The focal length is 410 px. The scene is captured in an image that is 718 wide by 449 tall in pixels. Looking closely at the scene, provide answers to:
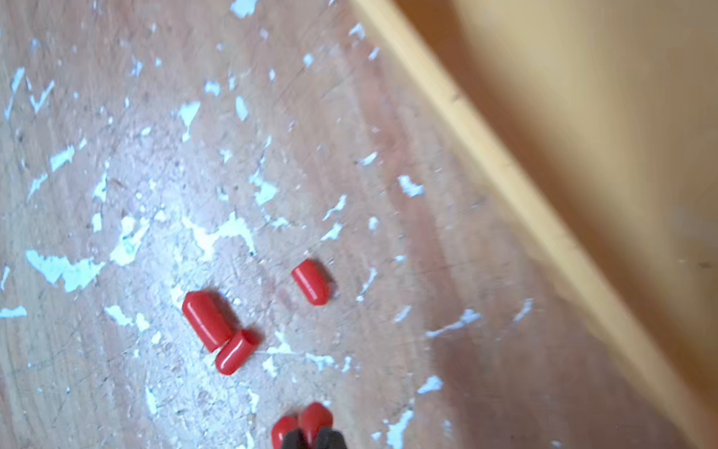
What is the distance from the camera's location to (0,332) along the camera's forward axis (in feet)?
0.570

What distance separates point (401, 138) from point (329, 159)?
31 mm

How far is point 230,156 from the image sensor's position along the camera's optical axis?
6.73 inches

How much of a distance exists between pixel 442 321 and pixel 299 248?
63 mm

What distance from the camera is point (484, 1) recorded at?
16.7 cm

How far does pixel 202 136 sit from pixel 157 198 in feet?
0.107

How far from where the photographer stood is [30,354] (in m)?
0.172

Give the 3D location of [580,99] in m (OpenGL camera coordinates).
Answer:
(0.083, 0.045, -0.163)

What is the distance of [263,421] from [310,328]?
0.136ft

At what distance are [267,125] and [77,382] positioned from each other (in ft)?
0.449

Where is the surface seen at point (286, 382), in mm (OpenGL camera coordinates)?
(-31, -61, -166)

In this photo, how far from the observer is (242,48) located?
17.3 cm

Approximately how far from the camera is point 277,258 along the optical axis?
168 mm

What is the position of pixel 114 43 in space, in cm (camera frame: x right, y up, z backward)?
(-11.2, 7.7, -17.6)

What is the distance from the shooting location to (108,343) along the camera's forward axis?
0.559 ft

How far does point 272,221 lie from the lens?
0.554ft

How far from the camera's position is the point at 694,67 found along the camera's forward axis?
16.1 cm

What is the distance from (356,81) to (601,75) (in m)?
0.093
